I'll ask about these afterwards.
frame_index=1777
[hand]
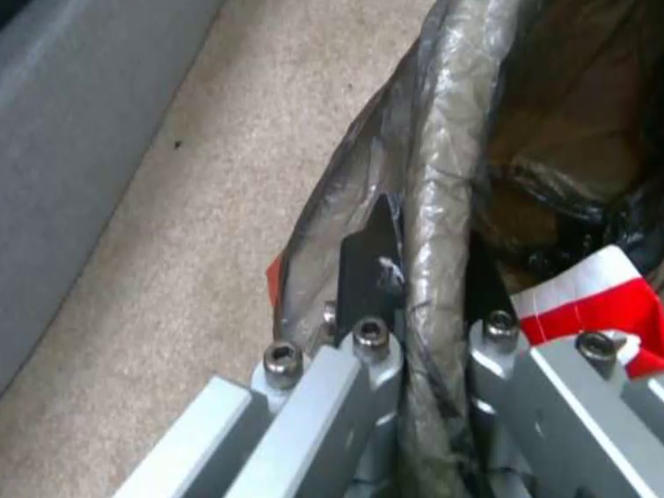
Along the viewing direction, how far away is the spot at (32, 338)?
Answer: 45.6 centimetres
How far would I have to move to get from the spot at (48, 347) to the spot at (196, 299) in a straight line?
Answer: 15.5 centimetres
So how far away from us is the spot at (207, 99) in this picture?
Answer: 60.0 centimetres
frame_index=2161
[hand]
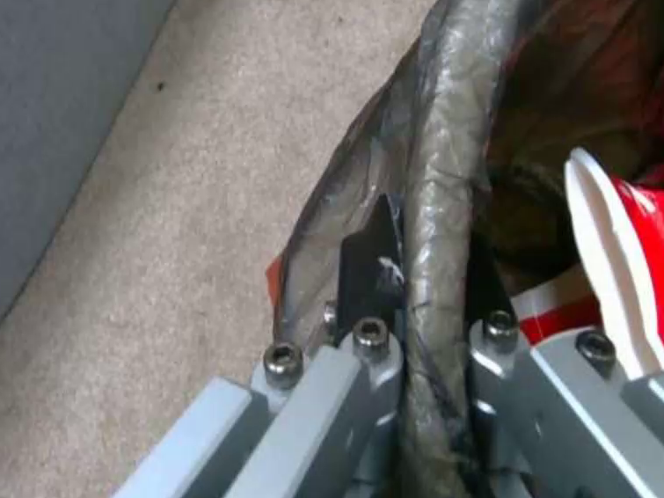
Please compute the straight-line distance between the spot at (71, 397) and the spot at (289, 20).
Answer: 41.4 centimetres
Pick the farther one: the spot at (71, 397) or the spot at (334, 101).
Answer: The spot at (334, 101)
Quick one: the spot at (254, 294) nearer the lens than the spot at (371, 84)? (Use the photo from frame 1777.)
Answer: Yes
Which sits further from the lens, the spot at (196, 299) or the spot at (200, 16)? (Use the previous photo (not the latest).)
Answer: The spot at (200, 16)
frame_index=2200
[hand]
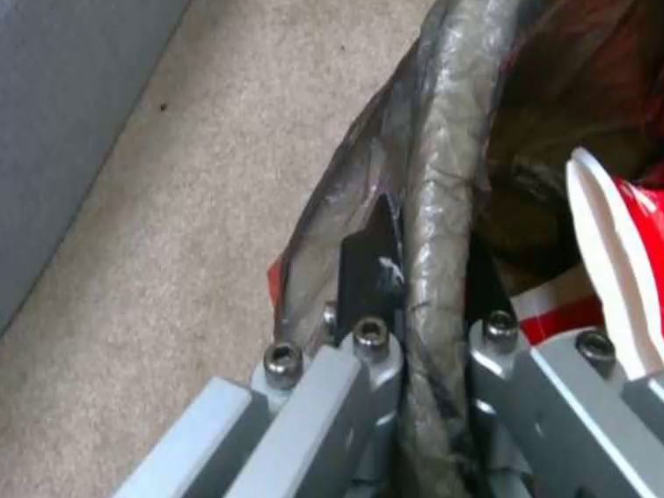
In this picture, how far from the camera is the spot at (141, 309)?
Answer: 44.7 centimetres
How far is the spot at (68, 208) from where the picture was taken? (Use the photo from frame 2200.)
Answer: 47.5 centimetres
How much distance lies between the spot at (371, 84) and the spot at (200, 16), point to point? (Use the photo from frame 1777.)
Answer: 25.7 centimetres
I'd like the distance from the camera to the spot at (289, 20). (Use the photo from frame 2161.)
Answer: 57.2 centimetres
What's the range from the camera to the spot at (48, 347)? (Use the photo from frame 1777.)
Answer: 46.5 centimetres
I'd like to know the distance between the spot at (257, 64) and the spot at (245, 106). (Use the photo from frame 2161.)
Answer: 5.4 centimetres
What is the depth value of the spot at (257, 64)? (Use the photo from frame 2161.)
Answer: 54.6 centimetres
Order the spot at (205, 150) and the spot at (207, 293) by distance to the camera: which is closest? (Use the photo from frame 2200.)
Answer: The spot at (207, 293)
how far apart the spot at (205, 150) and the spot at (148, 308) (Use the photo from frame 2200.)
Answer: 15.7 centimetres
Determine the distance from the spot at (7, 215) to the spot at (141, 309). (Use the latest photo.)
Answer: 13.2 centimetres
